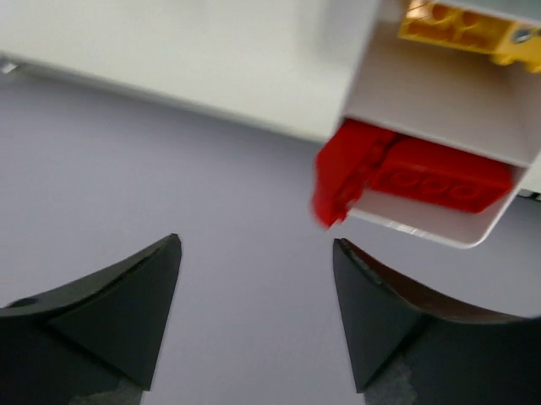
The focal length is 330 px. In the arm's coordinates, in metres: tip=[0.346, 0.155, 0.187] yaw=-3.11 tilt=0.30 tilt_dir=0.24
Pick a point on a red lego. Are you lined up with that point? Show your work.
Red lego: pixel (423, 170)
Where the gripper would land: (333, 42)
Gap right in the image ≈ 0.069 m
Gap up in the image ≈ 0.004 m
Image right, in the arm's axes = (cos(yaw), sin(yaw)) = (cos(-3.11), sin(-3.11)) = (-1.000, -0.032)
Image up, in the arm's axes = (-sin(yaw), cos(yaw)) = (0.032, -1.000)
Move = gap right × image right + gap up × image up = 0.069 × (-1.000, -0.032) + 0.004 × (0.032, -1.000) = (-0.069, -0.006) m
Target = tip + move = (0.346, 0.155) + (-0.069, -0.006) = (0.277, 0.149) m
Distance to move = √((-0.069)² + (-0.006)²) = 0.069 m
Lined up (within 0.02 m)? 0.069 ≥ 0.02, so no
